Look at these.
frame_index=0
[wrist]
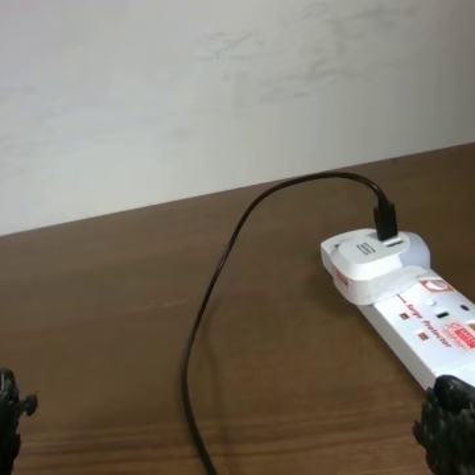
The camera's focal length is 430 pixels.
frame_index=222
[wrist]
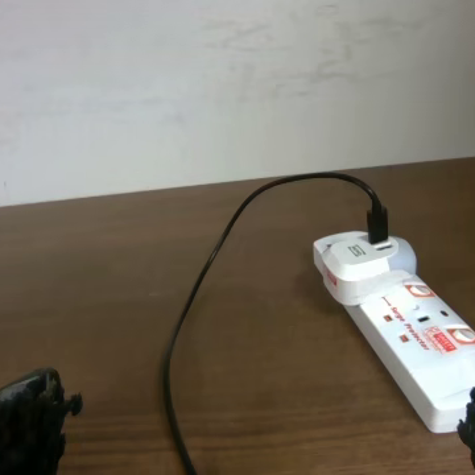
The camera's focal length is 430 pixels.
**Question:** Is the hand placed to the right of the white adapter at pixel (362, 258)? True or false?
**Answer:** false

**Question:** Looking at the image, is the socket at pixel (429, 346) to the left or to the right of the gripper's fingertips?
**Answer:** right

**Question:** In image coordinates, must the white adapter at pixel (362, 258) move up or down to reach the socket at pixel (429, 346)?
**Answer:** down

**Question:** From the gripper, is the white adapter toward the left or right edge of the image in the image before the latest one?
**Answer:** right

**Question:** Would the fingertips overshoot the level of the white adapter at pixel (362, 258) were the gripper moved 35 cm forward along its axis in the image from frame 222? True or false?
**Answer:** true

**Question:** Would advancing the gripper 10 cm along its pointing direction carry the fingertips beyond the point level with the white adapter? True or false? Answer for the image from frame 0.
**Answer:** false

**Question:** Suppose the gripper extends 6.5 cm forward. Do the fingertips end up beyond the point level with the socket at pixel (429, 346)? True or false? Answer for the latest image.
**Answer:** false

